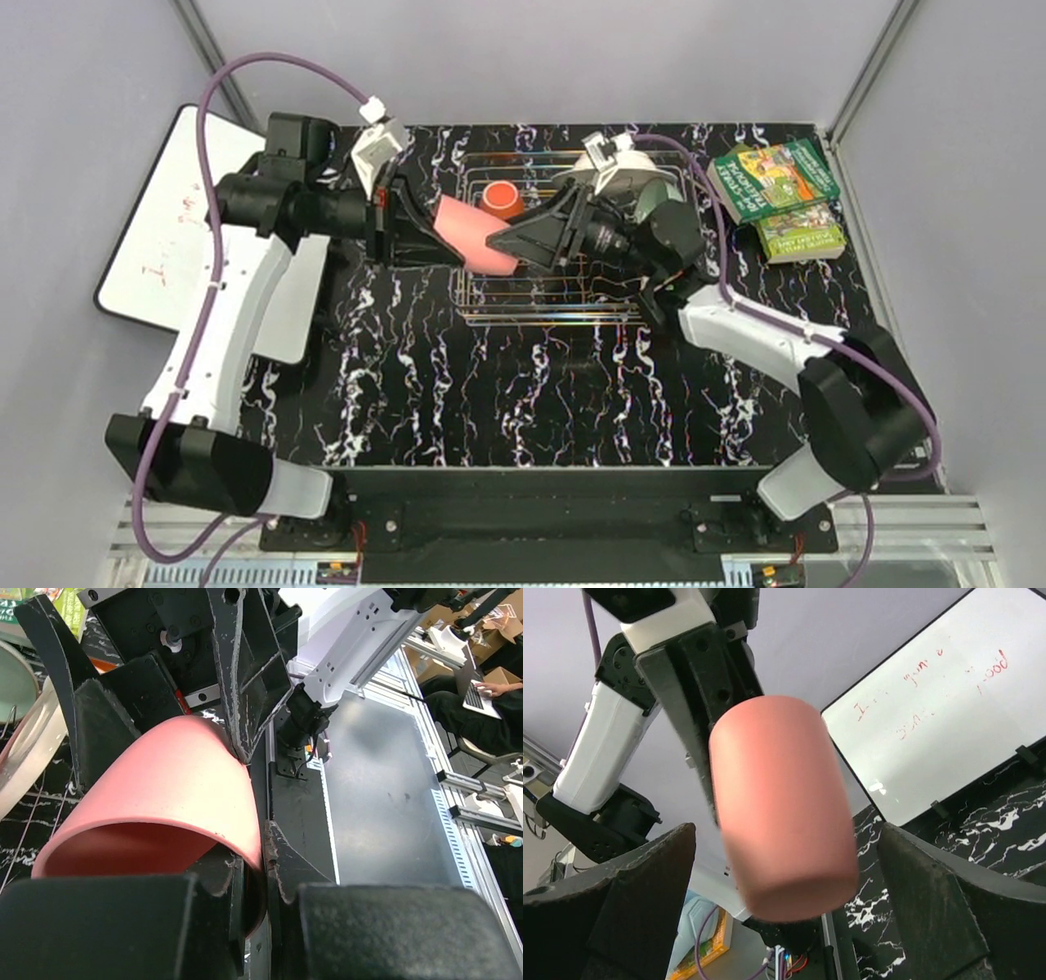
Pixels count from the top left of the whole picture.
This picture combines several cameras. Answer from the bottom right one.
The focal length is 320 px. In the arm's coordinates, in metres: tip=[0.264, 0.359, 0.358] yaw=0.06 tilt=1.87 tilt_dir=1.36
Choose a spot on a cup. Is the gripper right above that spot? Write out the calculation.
Cup: pixel (780, 804)
Going straight down, the gripper lands at: (784, 829)
Error right in the image ≈ 0.010 m
Error up in the image ≈ -0.004 m
Image right, in the arm's axes = (cos(yaw), sin(yaw)) = (cos(0.06), sin(0.06)) = (0.998, 0.060)
Image up, in the arm's axes = (-sin(yaw), cos(yaw)) = (-0.060, 0.998)
Move = error right · image right + error up · image up = 0.010 · (0.998, 0.060) + (-0.004) · (-0.060, 0.998) = (0.010, -0.003) m
Target = tip + move = (0.264, 0.359) + (0.010, -0.003) = (0.274, 0.356) m
Length of the move = √(0.010² + (-0.003)²) = 0.010 m
Lined up (within 0.02 m)? 0.010 < 0.02, so yes
